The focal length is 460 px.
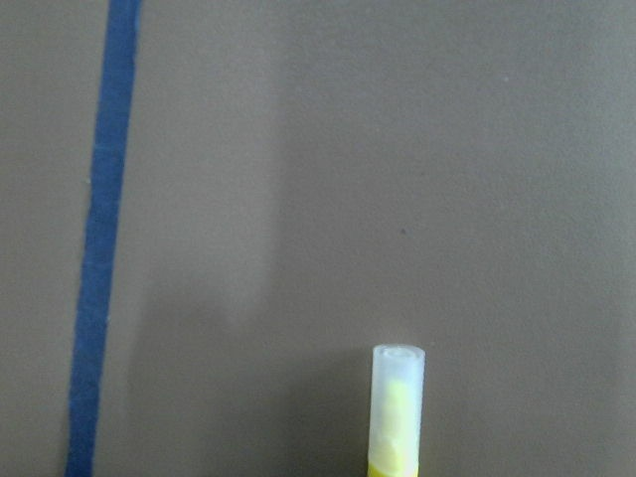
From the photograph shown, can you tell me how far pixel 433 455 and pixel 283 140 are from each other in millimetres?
113

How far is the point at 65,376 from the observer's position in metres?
0.147

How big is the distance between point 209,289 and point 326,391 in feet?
0.163

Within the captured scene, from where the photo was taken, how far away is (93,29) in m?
0.138

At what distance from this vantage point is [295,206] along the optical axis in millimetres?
143

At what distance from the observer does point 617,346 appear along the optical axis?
0.148 metres

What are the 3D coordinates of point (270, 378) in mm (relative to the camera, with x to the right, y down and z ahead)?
(-16, 45, 147)

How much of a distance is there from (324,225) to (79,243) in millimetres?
77

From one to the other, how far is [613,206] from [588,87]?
38 mm

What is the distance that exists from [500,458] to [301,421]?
0.067 meters

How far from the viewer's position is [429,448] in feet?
0.492

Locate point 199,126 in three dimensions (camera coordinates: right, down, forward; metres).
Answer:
(-0.037, -0.034, 0.141)

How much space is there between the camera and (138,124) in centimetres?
14.0

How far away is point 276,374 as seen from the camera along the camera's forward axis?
0.484 ft

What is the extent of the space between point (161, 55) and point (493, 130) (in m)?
0.104

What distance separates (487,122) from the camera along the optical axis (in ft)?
0.465

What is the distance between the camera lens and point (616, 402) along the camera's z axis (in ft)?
0.491

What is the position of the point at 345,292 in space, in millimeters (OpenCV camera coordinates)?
(8, 18, 145)
